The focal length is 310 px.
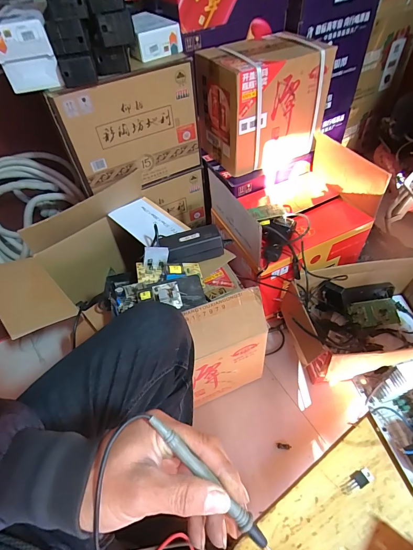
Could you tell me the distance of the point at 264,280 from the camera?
2.699ft

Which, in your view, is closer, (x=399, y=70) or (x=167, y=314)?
(x=167, y=314)

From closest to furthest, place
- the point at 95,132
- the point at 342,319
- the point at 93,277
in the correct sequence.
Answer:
1. the point at 95,132
2. the point at 342,319
3. the point at 93,277

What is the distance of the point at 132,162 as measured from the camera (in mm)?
922

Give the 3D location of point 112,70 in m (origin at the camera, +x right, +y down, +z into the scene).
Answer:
(-0.232, -0.506, 0.764)

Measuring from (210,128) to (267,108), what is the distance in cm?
19.6

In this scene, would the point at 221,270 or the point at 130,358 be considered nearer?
the point at 130,358

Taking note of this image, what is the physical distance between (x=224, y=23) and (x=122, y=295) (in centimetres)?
84.0

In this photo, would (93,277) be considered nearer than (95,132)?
No

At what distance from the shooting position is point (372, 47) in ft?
3.719

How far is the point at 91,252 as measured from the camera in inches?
39.89

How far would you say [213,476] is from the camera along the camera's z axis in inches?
9.20

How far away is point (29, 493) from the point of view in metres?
0.223

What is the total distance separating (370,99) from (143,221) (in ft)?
3.713

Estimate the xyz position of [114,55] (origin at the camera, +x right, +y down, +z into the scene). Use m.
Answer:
(-0.217, -0.518, 0.728)

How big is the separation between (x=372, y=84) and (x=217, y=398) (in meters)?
1.356

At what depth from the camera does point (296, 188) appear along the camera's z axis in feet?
3.285

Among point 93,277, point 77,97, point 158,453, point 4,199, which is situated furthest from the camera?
point 4,199

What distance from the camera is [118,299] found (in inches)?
24.02

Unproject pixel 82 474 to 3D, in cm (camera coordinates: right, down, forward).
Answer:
(-9.1, 14.6, 22.5)

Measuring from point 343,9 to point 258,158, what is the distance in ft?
1.675

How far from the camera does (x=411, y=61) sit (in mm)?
1247

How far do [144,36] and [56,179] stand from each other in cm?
60.5
